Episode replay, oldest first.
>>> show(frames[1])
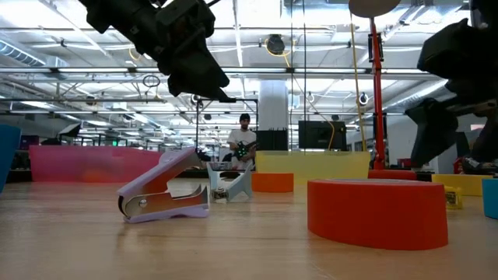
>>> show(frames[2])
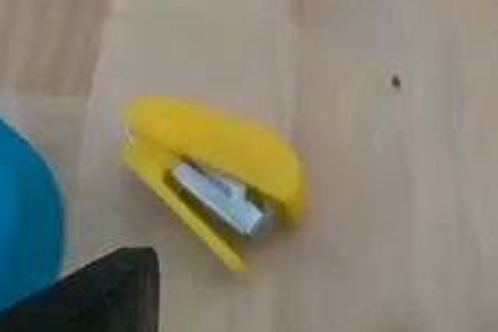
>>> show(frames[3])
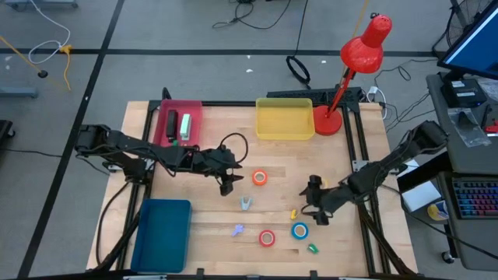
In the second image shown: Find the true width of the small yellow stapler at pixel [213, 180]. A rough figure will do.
About 23 millimetres
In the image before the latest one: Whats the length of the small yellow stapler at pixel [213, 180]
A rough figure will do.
About 36 millimetres
